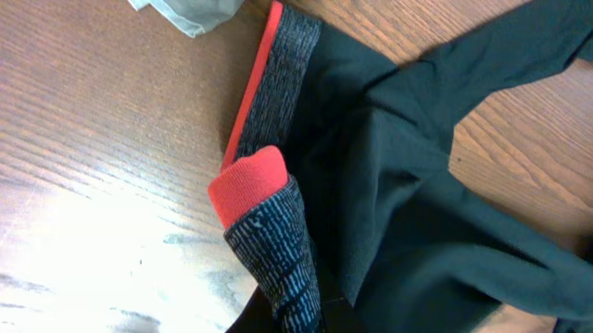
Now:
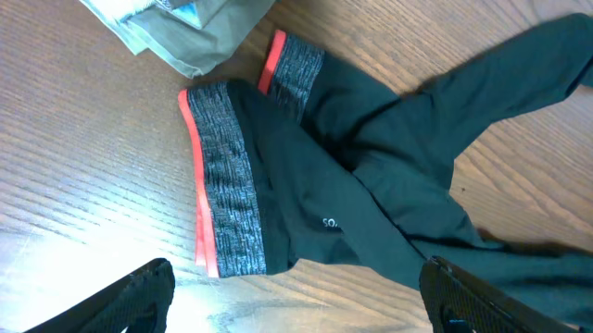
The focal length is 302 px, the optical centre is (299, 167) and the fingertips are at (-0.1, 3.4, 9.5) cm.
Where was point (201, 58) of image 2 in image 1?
[203, 16]
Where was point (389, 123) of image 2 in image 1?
[391, 89]
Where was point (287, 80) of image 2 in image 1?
[285, 51]
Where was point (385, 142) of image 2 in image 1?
[386, 108]
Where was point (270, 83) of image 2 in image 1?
[268, 54]
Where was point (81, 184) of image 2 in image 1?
[83, 139]
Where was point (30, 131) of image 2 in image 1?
[32, 84]
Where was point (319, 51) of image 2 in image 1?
[316, 21]
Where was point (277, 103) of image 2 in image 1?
[276, 74]
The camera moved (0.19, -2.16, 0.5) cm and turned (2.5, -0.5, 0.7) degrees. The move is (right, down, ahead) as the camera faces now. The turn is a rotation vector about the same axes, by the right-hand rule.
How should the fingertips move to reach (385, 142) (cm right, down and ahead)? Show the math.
Match in image 1: (386, 108)
Lens distortion: small
With the camera's turn undone = (386, 108) rotated by (-2.5, 0.5, -0.7) degrees = (388, 120)
Disparity in y = 120 − 142 = -22 px
Pixels from centre = 120 − 167 = -47 px
Depth = (focal length × move down − pixels from centre × move ahead) / disparity = (302 × (-2.16) − (-47) × 0.5) / (-22) = (-652.32 − (-23.5)) / (-22) = -628.82 / (-22) = 28.6 cm
Right of the camera = (x − centre x) × depth / focal length = (385 − 299) × 28.6 / 302 = 8.1 cm
Down from the camera = (y − centre y) × depth / focal length = (142 − 167) × 28.6 / 302 = -2.4 cm
Offset = (right, down, depth) − fingertips = (8.1, -2.4, 28.6) − (-0.1, 3.4, 9.5) = (8.2, -5.8, 19.1) cm
Would closing now pinch that exact spot? no
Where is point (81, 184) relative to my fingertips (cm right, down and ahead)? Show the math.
Match in image 1: (83, 139)
Lens distortion: small
With the camera's turn undone = (83, 139) rotated by (-2.5, 0.5, -0.7) degrees = (87, 155)
Disparity in y = 155 − 184 = -29 px
Pixels from centre = 155 − 167 = -12 px
Depth = (focal length × move down − pixels from centre × move ahead) / disparity = (302 × (-2.16) − (-12) × 0.5) / (-29) = (-652.32 − (-6)) / (-29) = -646.32 / (-29) = 22.3 cm
Right of the camera ≈ -16.3 cm
Down from the camera ≈ 1.3 cm
Offset = (right, down, depth) − fingertips = (-16.3, 1.3, 22.3) − (-0.1, 3.4, 9.5) = (-16.2, -2.1, 12.8) cm
Would closing now pinch that exact spot? no
